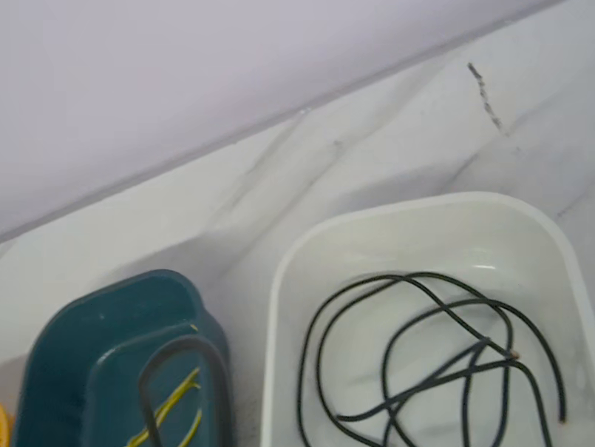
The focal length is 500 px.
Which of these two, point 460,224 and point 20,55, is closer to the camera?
point 460,224

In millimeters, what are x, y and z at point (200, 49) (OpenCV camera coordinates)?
(-91, -149, 446)

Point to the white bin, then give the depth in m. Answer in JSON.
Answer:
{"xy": [528, 287], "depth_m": 0.316}

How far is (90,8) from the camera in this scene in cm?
39.7

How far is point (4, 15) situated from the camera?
0.39m

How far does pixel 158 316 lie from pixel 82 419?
0.323 ft

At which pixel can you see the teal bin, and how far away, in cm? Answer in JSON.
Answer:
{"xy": [60, 368], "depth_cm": 38.1}

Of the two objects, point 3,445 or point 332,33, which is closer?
point 3,445

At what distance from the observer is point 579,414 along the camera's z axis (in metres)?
0.29

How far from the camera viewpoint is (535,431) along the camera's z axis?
11.52 inches

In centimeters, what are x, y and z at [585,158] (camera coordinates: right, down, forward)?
(18.5, -4.1, 36.1)

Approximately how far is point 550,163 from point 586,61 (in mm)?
87

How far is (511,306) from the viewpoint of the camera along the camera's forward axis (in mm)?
323

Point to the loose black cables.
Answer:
(478, 348)

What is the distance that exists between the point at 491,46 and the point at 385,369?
265 millimetres

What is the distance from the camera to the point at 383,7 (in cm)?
44.2

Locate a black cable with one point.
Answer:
[182,343]

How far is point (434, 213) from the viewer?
0.31 m

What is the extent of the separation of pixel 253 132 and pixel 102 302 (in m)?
0.23

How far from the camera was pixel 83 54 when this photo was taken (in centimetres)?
42.9

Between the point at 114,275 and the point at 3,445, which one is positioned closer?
the point at 3,445
